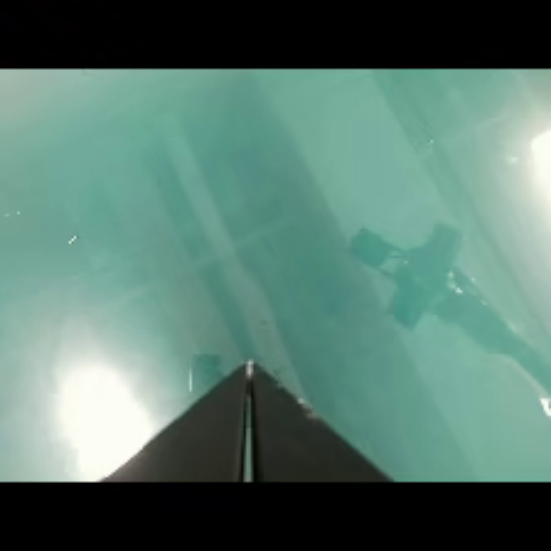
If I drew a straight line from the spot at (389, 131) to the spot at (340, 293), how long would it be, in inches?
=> 5.3 inches
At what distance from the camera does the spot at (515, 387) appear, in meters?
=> 0.421 meters
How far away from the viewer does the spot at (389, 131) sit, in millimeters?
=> 456 millimeters
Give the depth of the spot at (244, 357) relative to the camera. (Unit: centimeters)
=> 42.7 centimeters
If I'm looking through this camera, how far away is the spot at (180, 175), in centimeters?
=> 45.2 centimeters
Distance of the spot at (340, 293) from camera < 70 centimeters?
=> yes
